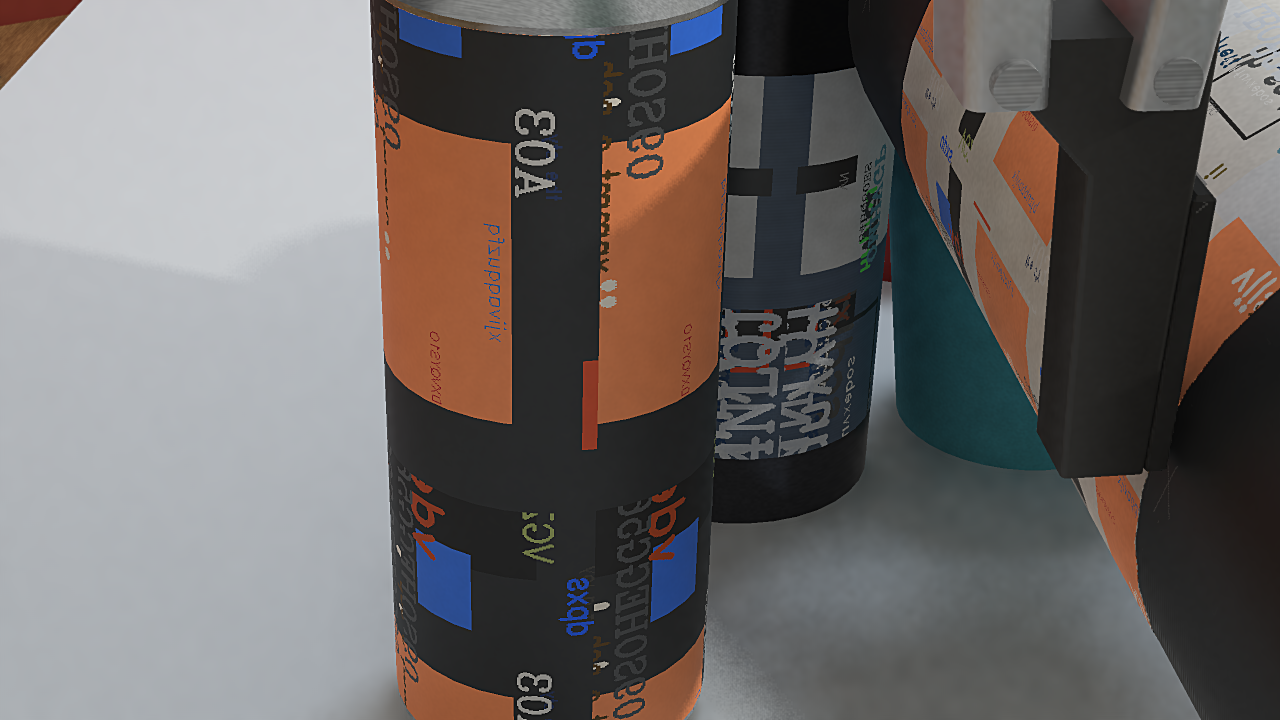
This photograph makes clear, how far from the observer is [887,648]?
36.2 centimetres

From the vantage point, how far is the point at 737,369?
38.1 centimetres

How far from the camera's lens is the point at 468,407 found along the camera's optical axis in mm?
294

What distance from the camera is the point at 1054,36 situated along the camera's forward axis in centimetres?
18.1

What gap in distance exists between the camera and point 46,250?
1.640 ft

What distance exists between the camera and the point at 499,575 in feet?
1.004

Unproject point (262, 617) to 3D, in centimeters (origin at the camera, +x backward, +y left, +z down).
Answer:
(-36.5, 6.9, 4.7)

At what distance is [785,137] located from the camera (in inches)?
14.12

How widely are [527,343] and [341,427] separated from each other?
15.0cm

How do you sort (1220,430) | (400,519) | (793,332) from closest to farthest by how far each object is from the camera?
1. (1220,430)
2. (400,519)
3. (793,332)

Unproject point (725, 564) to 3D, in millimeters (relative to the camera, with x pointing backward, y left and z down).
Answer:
(-385, -17, 40)

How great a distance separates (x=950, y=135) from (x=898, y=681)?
0.370 ft

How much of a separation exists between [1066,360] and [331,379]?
26.9 cm

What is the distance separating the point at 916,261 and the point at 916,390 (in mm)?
32

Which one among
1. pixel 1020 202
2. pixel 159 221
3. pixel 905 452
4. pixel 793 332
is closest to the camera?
pixel 1020 202

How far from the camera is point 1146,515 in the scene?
214 mm

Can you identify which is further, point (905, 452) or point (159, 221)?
point (159, 221)

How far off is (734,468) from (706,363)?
3.53 inches

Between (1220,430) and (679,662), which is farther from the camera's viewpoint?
(679,662)

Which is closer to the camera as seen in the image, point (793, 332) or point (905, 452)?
point (793, 332)

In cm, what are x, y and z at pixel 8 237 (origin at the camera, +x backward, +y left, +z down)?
(-50.6, 16.1, -3.1)

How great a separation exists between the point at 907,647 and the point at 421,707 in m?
0.091

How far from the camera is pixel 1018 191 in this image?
25.8 cm
